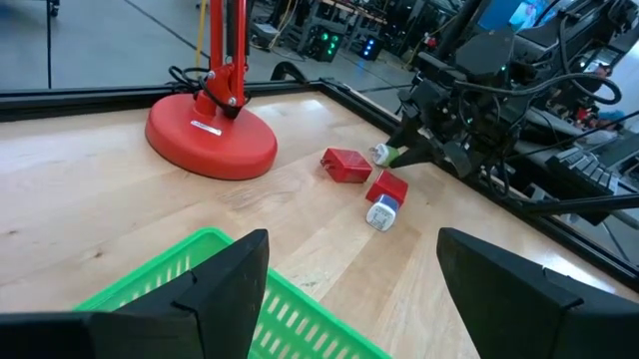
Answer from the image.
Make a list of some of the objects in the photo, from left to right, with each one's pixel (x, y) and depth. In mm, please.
red lamp: [212, 134]; 346 mm
green plastic basket: [291, 324]; 184 mm
black computer tower: [324, 44]; 4863 mm
small red box: [342, 166]; 420 mm
black computer tower: [370, 49]; 5886 mm
small red box: [387, 183]; 426 mm
black keyboard: [581, 168]; 752 mm

